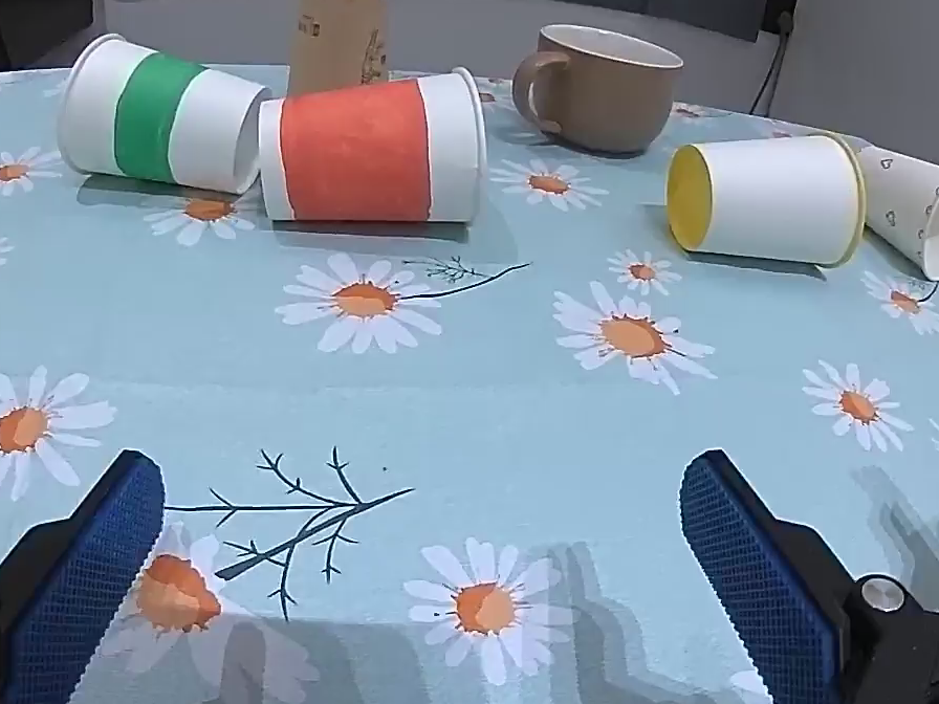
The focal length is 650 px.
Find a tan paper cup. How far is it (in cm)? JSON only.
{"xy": [337, 40], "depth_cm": 34.1}
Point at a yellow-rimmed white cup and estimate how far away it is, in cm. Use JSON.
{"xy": [766, 201], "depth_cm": 27.6}
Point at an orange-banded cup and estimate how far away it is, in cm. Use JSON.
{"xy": [374, 165], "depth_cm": 25.6}
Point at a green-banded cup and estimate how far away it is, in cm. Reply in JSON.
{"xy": [158, 116], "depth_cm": 26.9}
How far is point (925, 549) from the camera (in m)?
0.154
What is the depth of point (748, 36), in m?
1.036
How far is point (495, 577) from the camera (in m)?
0.149
